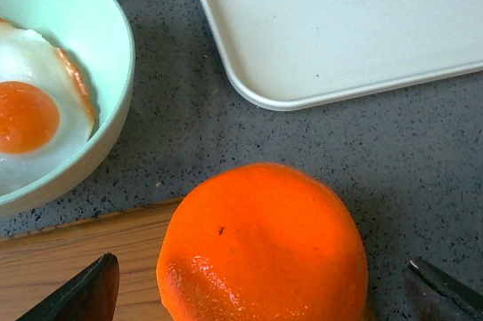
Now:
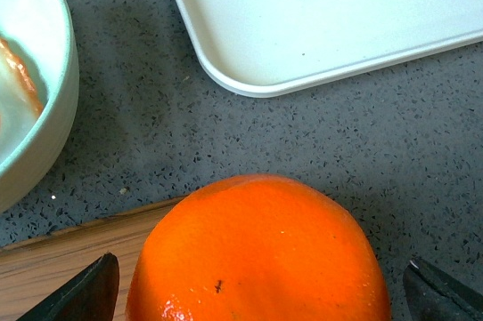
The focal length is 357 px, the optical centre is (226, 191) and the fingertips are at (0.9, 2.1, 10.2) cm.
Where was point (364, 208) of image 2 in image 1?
[366, 211]
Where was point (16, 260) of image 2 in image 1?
[69, 236]
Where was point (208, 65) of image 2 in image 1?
[234, 80]
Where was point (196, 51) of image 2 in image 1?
[225, 67]
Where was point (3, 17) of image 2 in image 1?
[66, 31]
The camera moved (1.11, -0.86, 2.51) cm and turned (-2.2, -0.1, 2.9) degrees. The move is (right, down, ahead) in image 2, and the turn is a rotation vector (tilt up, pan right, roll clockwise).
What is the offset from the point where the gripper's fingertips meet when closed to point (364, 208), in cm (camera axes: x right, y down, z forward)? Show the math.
Match in image 1: (366, 211)
Lens distortion: small
Without the rotation = (366, 211) rotated by (2.2, 0.1, -2.9) degrees = (367, 190)
Shift in y = 190 − 208 = -18 px
Pixels from centre = 190 − 191 = -1 px
Depth = (focal length × move down − pixels from centre × move ahead) / shift = (357 × (-0.86) − (-1) × 2.51) / (-18) = (-307.02 − (-2.51)) / (-18) = -304.51 / (-18) = 16.9 cm
Right of the camera = (x − centre x) × depth / focal length = (364 − 226) × 16.9 / 357 = 6.5 cm
Down from the camera = (y − centre y) × depth / focal length = (208 − 191) × 16.9 / 357 = 0.8 cm
From the fingertips = (right, down, depth) − fingertips = (6.5, 0.8, 16.9) − (0.9, 2.1, 10.2) = (5.6, -1.3, 6.7) cm
Would closing now pinch that exact spot? no
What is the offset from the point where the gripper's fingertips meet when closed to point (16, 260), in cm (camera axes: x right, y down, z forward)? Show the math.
Match in image 1: (69, 236)
Lens distortion: small
Without the rotation = (69, 236) rotated by (2.2, 0.1, -2.9) degrees = (73, 230)
Shift in x = 73 − 16 = 57 px
Pixels from centre = 73 − 226 = -153 px
Depth = (focal length × move right − pixels from centre × move ahead) / shift = (357 × 1.11 − (-153) × 2.51) / 57 = (396.27 − (-384.03)) / 57 = 780.3 / 57 = 13.7 cm
Right of the camera ≈ -8.2 cm
Down from the camera ≈ 2.7 cm
From the fingertips = (right, down, depth) − fingertips = (-8.2, 2.7, 13.7) − (0.9, 2.1, 10.2) = (-9.1, 0.6, 3.5) cm
Would closing now pinch that exact spot? no
